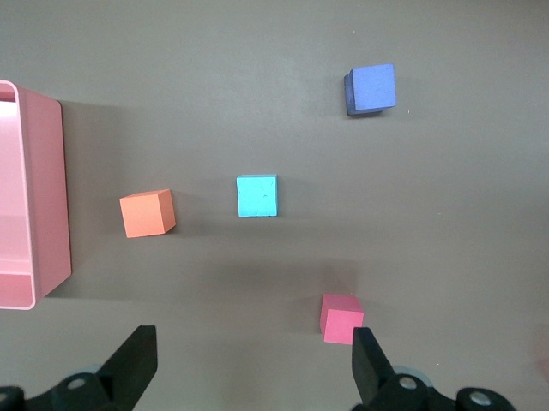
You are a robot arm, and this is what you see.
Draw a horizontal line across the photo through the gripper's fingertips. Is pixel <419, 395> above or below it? Below.
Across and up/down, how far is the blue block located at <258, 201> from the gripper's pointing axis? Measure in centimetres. Left 1.8 cm; up 4.4 cm.
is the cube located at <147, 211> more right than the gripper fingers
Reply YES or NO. NO.
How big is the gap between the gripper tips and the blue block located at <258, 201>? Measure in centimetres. ~34.2 cm.
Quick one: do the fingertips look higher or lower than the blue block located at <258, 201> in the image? Lower.
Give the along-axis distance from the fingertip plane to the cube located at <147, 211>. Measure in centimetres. ~34.1 cm.
